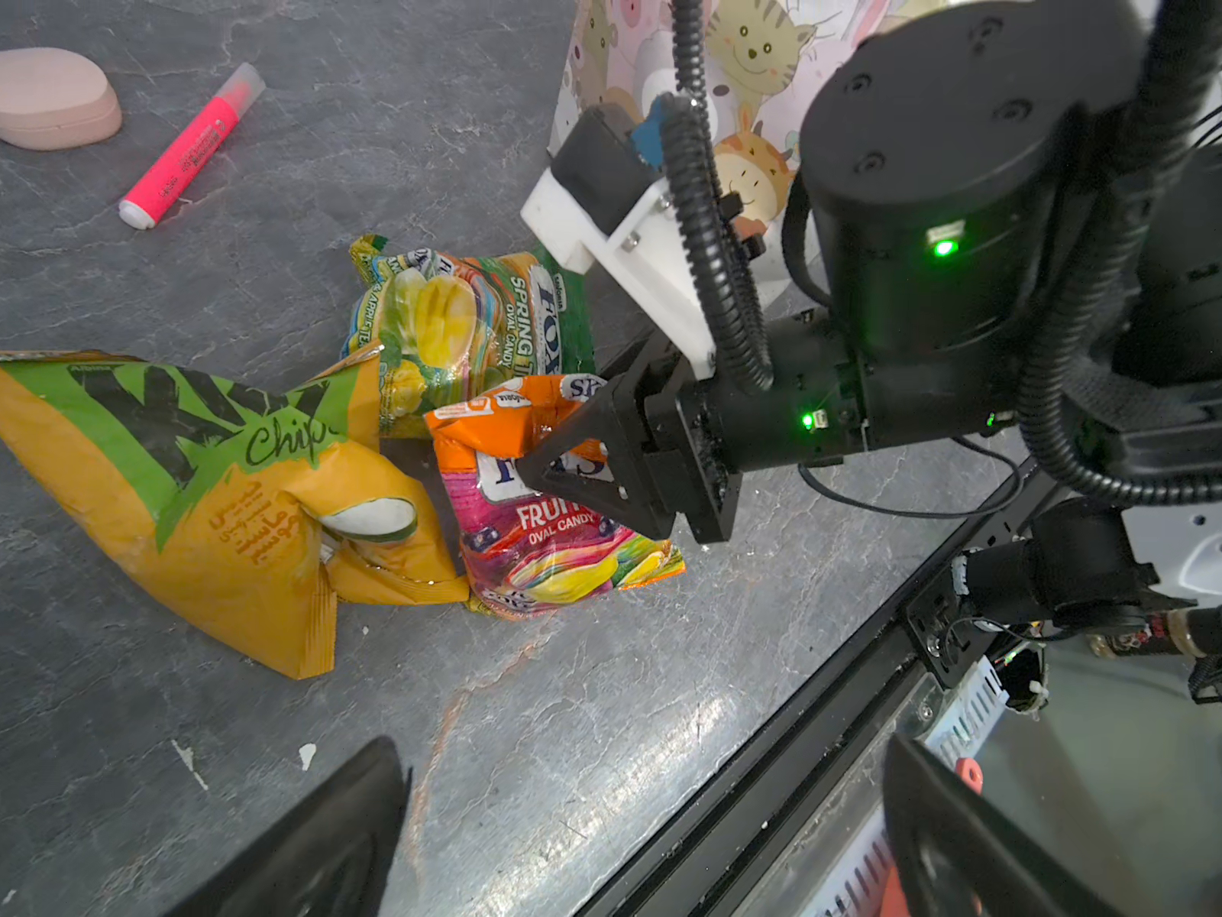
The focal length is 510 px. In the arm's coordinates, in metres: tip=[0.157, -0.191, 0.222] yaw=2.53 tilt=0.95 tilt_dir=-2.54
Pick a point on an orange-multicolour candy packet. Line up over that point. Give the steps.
Orange-multicolour candy packet: at (552, 548)
Spot straight below the gripper: (470, 714)
Gap right in the image: about 0.017 m
Gap up in the image: about 0.068 m
Image right, in the arm's axes = (cos(yaw), sin(yaw)) = (cos(2.53), sin(2.53)) = (-0.819, 0.574)
Image up, in the arm's axes = (-sin(yaw), cos(yaw)) = (-0.574, -0.819)
Move = gap right * image right + gap up * image up = 0.017 * (-0.819, 0.574) + 0.068 * (-0.574, -0.819) = (-0.053, -0.046) m
Goal = tip + move = (0.157, -0.191) + (-0.053, -0.046) = (0.104, -0.237) m
Length of the move = sqrt((-0.053)^2 + (-0.046)^2) = 0.070 m
Lined up already (within 0.02 m)? 0.070 >= 0.02, so no
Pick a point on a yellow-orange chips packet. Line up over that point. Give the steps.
Yellow-orange chips packet: at (193, 490)
Spot straight below the gripper: (470, 714)
Gap right in the image: about -0.125 m
Gap up in the image: about 0.079 m
Image right, in the arm's axes = (cos(yaw), sin(yaw)) = (cos(2.53), sin(2.53)) = (-0.819, 0.574)
Image up, in the arm's axes = (-sin(yaw), cos(yaw)) = (-0.574, -0.819)
Move = gap right * image right + gap up * image up = -0.125 * (-0.819, 0.574) + 0.079 * (-0.574, -0.819) = (0.057, -0.136) m
Goal = tip + move = (0.157, -0.191) + (0.057, -0.136) = (0.214, -0.327) m
Length of the move = sqrt(0.057^2 + (-0.136)^2) = 0.147 m
Lined up already (within 0.02 m)? 0.147 >= 0.02, so no
